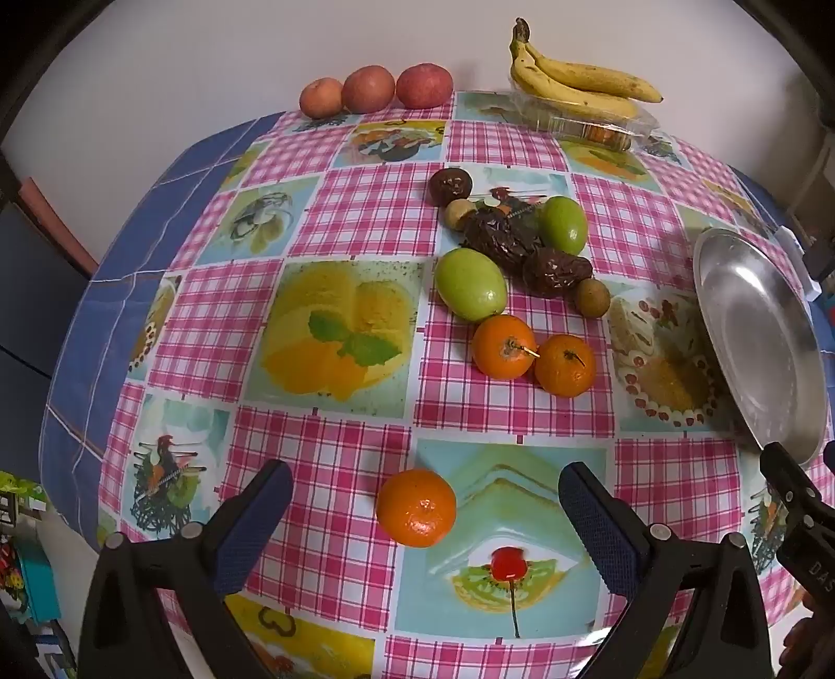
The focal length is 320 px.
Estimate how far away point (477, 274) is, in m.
0.176
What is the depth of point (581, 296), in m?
0.187
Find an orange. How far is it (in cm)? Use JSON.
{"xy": [416, 503], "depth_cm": 13.7}
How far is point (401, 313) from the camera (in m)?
0.211
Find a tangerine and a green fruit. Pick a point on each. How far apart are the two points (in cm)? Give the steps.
Tangerine: at (502, 338), depth ≈ 16.3 cm
Green fruit: at (470, 283), depth ≈ 17.6 cm
Gap in the image plane ≈ 3.5 cm
Depth gap = 17.6 − 16.3 = 1.3 cm
Straight-line distance = √(gap in the image plane² + depth gap²) = √(3.5² + 1.3²) = 3.7 cm
